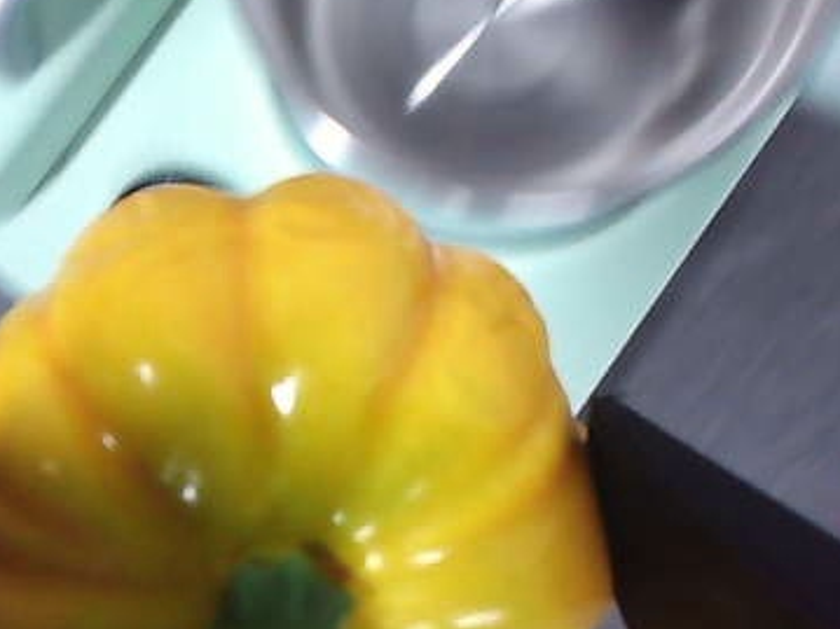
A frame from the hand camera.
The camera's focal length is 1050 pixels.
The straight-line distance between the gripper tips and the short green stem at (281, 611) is 3 cm.
